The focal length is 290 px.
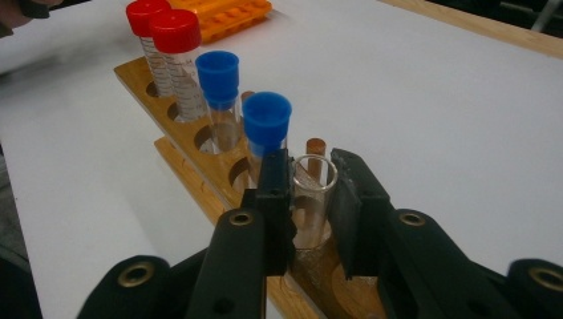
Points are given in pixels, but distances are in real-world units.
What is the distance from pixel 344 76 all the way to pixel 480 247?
0.672ft

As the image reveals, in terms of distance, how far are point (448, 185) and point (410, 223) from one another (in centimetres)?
17.4

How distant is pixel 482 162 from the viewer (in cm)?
22.8

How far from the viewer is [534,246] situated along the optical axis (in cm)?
18.3

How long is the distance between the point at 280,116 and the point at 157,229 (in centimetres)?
16.5

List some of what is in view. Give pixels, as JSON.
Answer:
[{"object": "wooden rack", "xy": [193, 173]}, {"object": "clear uncapped tube", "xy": [314, 180]}]

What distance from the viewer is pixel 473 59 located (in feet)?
1.05

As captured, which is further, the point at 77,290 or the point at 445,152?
the point at 445,152

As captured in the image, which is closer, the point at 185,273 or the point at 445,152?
the point at 185,273

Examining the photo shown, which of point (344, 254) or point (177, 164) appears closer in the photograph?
point (344, 254)

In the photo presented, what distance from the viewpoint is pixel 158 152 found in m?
0.26

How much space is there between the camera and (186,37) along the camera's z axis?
120mm

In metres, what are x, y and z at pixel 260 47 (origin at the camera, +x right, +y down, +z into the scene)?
(-0.025, -0.143, 0.365)

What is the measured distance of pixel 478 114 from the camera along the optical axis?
0.861ft

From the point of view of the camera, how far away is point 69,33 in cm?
42.1

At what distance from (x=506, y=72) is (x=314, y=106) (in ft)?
0.69

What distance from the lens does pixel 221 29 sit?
0.37 meters

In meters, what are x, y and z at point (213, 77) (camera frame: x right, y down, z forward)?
(-0.025, -0.030, 0.105)
